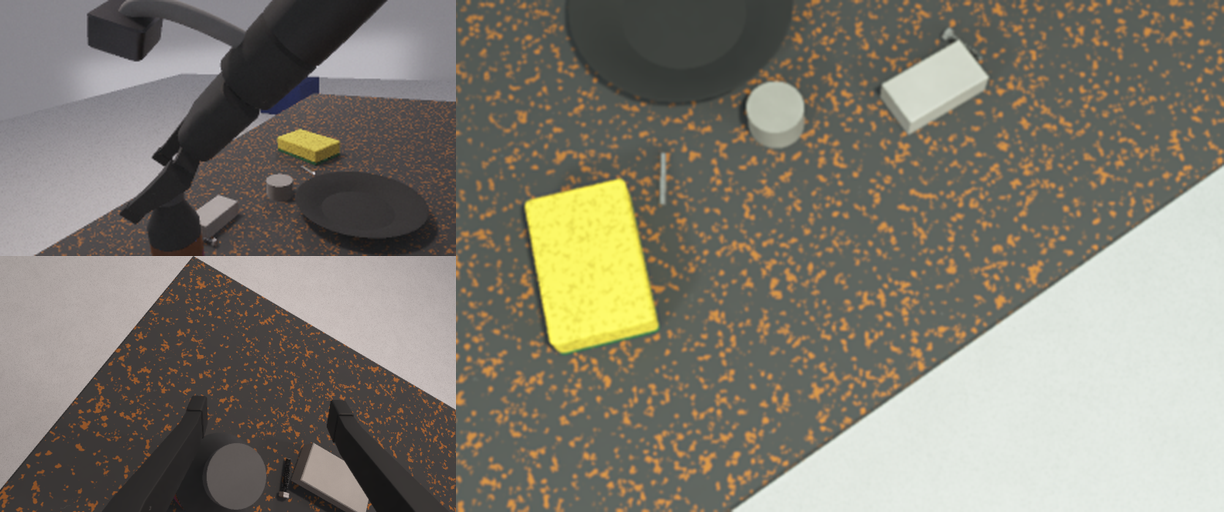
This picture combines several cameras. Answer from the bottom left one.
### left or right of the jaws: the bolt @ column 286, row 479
right

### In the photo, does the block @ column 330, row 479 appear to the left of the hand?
No

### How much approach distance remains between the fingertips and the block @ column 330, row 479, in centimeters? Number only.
6.2

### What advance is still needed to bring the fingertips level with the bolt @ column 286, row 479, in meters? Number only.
0.062

